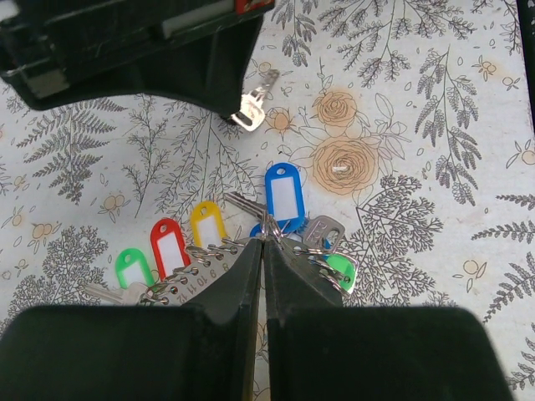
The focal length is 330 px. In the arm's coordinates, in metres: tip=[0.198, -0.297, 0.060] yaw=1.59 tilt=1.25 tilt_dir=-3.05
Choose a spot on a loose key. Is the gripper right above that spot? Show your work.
Loose key: pixel (251, 111)
Spot straight below the gripper: (279, 264)
Error right in the picture ≈ -0.018 m
Error up in the picture ≈ 0.106 m
Picture right, in the arm's axes = (cos(yaw), sin(yaw)) = (cos(1.59), sin(1.59)) = (-0.019, 1.000)
Picture up, in the arm's axes = (-sin(yaw), cos(yaw)) = (-1.000, -0.019)
Move = error right × picture right + error up × picture up = -0.018 × (-0.019, 1.000) + 0.106 × (-1.000, -0.019) = (-0.106, -0.020) m
Goal = tip + move = (0.198, -0.297) + (-0.106, -0.020) = (0.092, -0.317) m
Length of the move = √((-0.106)² + (-0.020)²) = 0.108 m
Lined up (within 0.02 m)? 0.108 ≥ 0.02, so no
